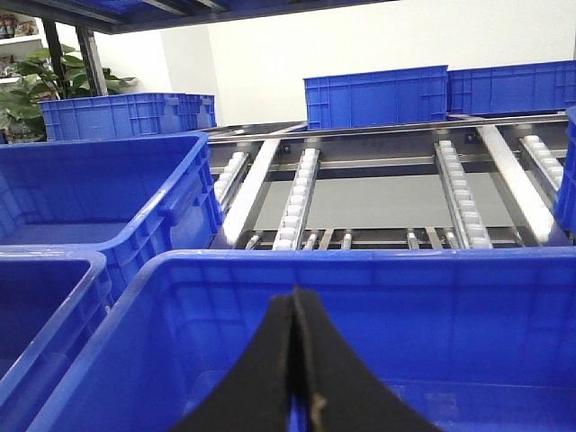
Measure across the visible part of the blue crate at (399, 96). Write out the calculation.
Real size ≈ 42.6 cm
Edge pixels: (307, 105), (445, 92)
Size in pixels = √((445 − 307)² + (105 − 92)²) = 139 px
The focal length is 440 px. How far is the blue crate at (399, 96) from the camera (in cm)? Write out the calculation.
Distance = focal length × real size ÷ size in pixels = 440 × 42.6 ÷ 139 = 134.8 cm
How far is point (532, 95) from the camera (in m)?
1.637
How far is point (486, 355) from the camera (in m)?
0.426
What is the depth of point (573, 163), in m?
0.604
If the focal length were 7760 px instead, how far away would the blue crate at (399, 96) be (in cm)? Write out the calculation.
Distance = focal length × real size ÷ size in pixels = 7760 × 42.6 ÷ 139 = 2378.2 cm
